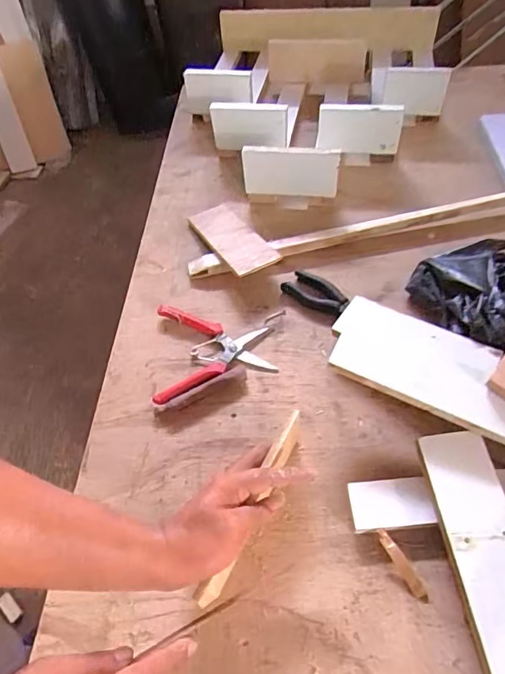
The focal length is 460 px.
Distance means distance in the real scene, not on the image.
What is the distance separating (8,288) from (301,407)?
146.6 centimetres

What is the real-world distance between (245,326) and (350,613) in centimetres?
35.4

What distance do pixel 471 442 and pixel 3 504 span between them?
0.43m

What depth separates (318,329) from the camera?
619 millimetres

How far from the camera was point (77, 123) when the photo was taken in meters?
2.05

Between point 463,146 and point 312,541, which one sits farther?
point 463,146

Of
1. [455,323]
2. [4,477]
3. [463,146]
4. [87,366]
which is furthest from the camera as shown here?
[87,366]

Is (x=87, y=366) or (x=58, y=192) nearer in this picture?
(x=87, y=366)

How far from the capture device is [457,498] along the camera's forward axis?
0.45m

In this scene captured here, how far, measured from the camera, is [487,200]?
0.71m

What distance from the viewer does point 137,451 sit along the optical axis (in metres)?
0.54

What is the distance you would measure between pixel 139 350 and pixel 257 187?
34.0 centimetres

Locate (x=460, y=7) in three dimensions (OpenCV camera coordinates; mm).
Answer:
(863, -1364, 1905)

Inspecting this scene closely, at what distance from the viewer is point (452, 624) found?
41.7cm

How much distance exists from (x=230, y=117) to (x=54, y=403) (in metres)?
0.96

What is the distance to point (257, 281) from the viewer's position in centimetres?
67.2

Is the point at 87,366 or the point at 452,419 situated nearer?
the point at 452,419

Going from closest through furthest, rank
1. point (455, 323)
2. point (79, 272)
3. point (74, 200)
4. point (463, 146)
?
point (455, 323), point (463, 146), point (79, 272), point (74, 200)

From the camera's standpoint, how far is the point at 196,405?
1.850ft

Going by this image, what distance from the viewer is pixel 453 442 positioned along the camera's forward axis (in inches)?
18.69

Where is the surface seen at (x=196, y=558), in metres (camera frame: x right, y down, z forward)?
(-0.045, 0.179, 0.371)

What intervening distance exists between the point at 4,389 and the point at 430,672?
1343mm

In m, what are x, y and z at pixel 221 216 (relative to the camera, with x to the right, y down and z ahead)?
(-0.051, -0.200, 0.761)
